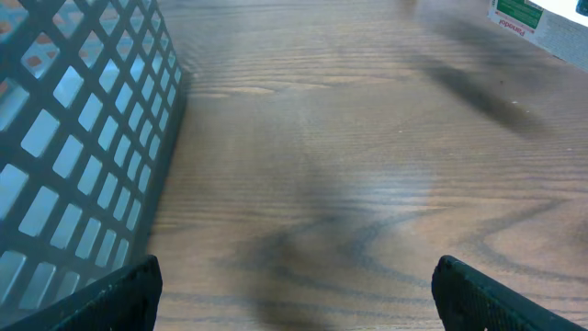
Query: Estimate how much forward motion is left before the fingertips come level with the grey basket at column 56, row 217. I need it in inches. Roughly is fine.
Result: 3 inches.
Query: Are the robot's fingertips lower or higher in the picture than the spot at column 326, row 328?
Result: The robot's fingertips are higher in the picture.
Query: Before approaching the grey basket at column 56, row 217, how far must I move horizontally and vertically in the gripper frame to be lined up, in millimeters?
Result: It's 141 millimeters to the left and 31 millimeters down in the gripper's frame.
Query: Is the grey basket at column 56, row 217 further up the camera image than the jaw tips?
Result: Yes.
